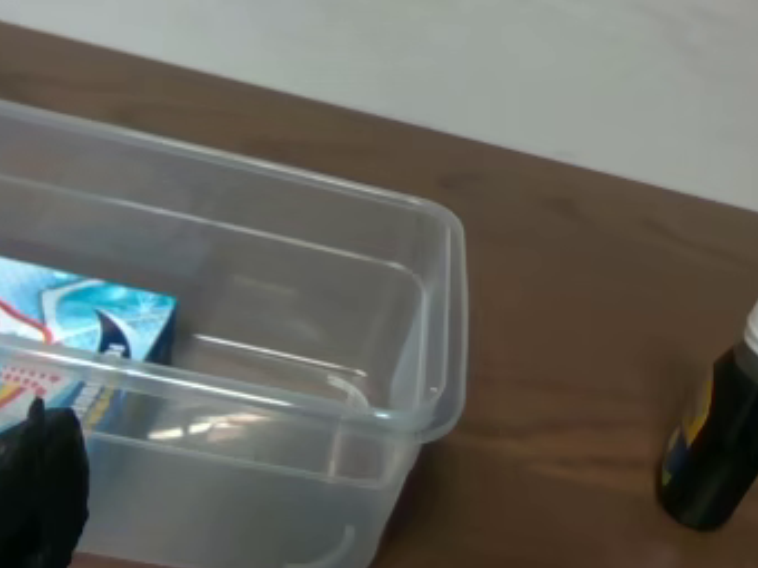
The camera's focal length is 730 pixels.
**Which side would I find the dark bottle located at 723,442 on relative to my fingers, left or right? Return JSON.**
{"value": "right"}

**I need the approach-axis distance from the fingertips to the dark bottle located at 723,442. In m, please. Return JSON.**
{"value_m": 0.160}

